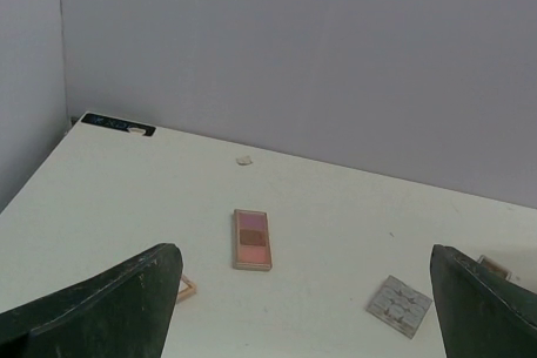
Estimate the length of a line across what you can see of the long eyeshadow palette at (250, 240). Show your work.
True size ≈ 4.3 cm
Endpoints: (235, 240), (268, 240)
Size in pixels = 268 − 235 = 33 px
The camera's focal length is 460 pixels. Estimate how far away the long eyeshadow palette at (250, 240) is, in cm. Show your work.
Distance = focal length × true size ÷ size in pixels = 460 × 4.3 ÷ 33 = 59.9 cm
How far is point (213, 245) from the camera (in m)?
0.59
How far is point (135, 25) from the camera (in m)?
0.67
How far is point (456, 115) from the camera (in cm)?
78.1
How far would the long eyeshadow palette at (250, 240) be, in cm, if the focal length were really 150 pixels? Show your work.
Distance = focal length × true size ÷ size in pixels = 150 × 4.3 ÷ 33 = 19.5 cm
